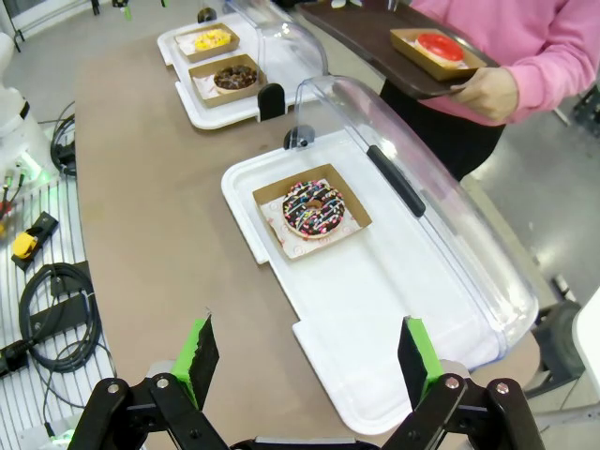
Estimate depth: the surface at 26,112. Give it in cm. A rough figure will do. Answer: 61cm
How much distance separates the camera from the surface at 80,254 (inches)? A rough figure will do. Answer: 25in
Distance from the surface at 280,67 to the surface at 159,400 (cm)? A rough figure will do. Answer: 65cm
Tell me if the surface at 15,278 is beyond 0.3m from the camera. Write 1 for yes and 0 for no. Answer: 1
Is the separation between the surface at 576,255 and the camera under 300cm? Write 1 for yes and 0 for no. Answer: 1
